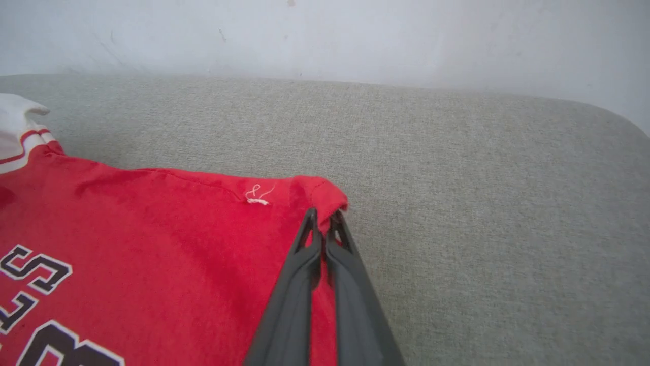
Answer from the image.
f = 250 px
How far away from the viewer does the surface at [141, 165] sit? 23.2 centimetres.
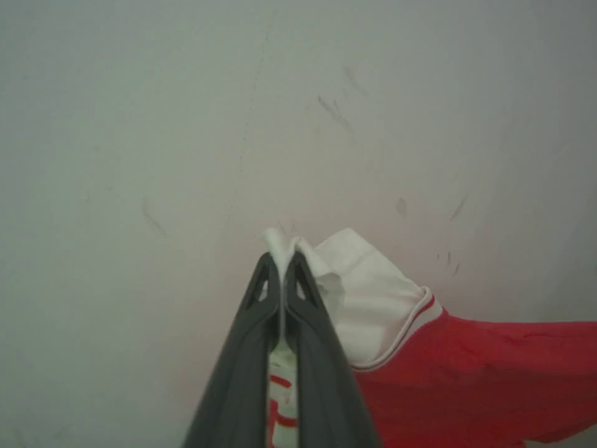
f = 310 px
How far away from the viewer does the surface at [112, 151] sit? 19.7 centimetres.
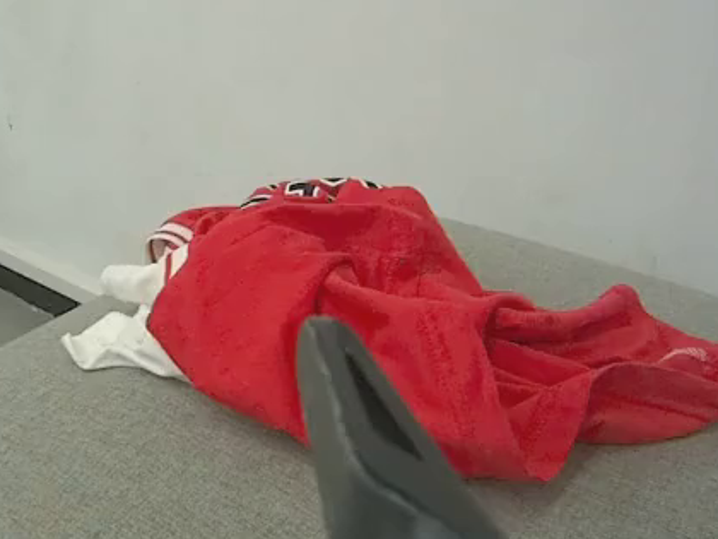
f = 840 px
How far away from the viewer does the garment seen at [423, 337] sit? 33.6 centimetres.
